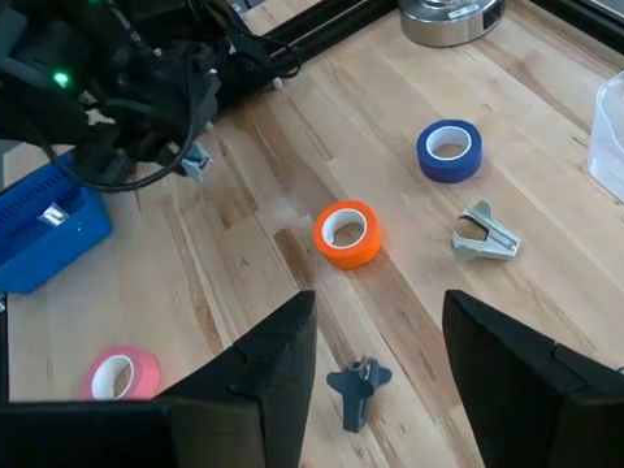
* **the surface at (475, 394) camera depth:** 8 cm
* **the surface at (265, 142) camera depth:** 52 cm
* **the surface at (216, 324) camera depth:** 42 cm
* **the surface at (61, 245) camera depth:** 50 cm
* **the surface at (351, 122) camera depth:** 49 cm
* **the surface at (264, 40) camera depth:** 58 cm
